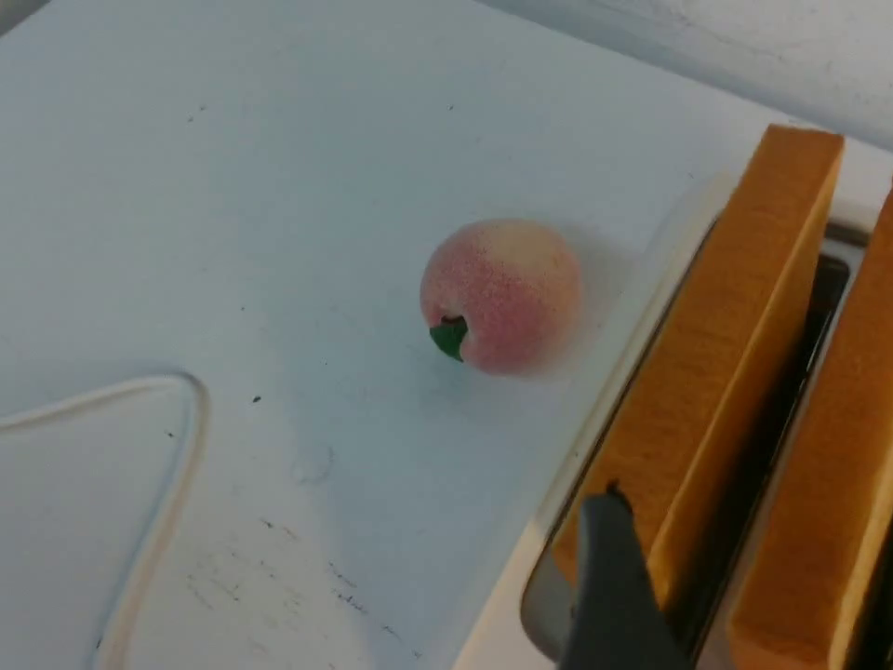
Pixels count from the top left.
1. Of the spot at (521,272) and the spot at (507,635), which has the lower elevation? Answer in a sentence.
It's the spot at (521,272).
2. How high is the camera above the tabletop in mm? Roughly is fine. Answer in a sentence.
It's 373 mm up.
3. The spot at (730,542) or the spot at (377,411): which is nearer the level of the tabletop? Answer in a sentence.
The spot at (377,411) is lower.
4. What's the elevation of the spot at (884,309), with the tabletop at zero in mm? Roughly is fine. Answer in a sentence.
It's 217 mm up.
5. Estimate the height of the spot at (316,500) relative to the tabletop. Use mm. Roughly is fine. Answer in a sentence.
Its height is 0 mm.
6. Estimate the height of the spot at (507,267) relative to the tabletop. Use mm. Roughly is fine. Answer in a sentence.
Its height is 68 mm.
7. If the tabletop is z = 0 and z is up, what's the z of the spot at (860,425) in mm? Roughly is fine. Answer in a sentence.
It's 217 mm up.
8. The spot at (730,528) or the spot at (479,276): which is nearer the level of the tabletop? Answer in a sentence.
The spot at (479,276) is lower.
